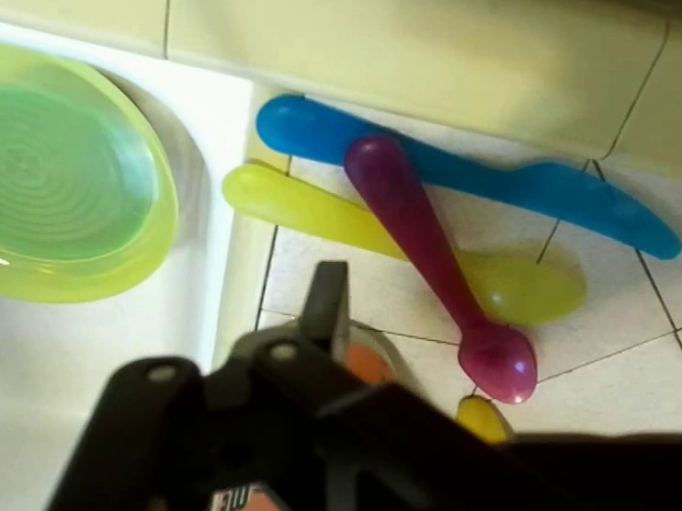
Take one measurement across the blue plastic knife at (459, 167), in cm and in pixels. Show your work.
Physical size ≈ 16.4 cm
Edge pixels: (258, 112), (669, 226)
Apparent size = √((669 - 258)² + (226 - 112)²) = 427 px
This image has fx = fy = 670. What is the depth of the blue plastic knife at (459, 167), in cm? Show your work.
Distance from the camera = focal length · physical size / apparent size = 670 · 16.4 / 427 = 25.7 cm
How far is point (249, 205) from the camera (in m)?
0.26
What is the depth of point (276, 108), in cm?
23.3
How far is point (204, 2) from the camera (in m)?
0.21
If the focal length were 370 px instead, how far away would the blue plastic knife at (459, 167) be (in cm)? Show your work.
Distance from the camera = focal length · physical size / apparent size = 370 · 16.4 / 427 = 14.2 cm
